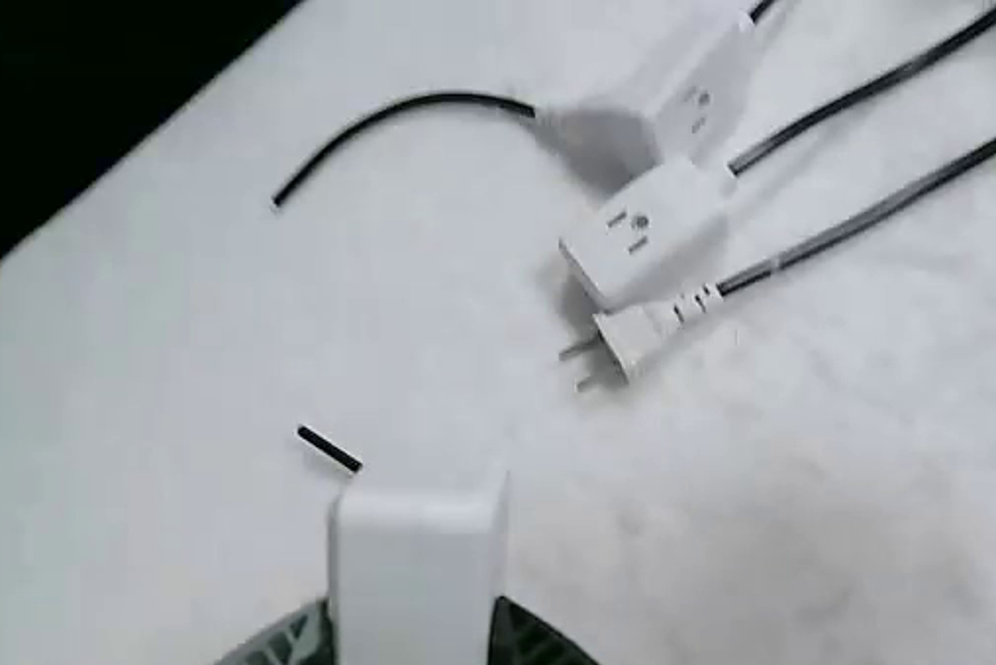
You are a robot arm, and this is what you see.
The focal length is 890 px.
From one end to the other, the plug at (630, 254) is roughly 53 mm.
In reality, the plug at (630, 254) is 30 mm wide.
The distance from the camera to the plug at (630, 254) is 264 mm.
